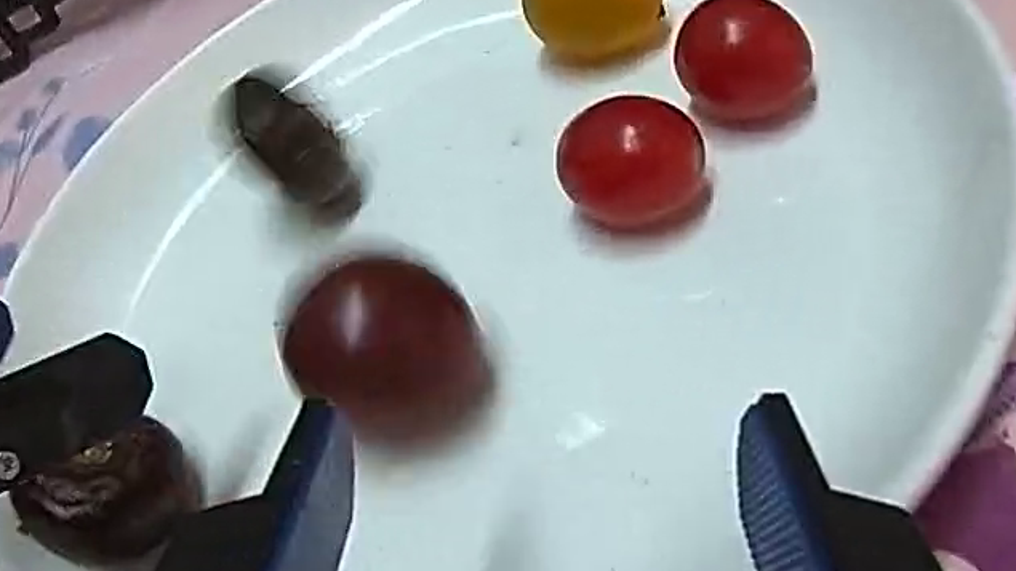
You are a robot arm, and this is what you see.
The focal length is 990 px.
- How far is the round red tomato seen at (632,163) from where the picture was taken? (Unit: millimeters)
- 209 mm
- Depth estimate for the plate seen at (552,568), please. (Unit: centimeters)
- 17.1 cm
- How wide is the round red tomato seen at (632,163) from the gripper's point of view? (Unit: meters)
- 0.032 m
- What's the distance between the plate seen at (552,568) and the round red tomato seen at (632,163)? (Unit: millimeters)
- 86 mm
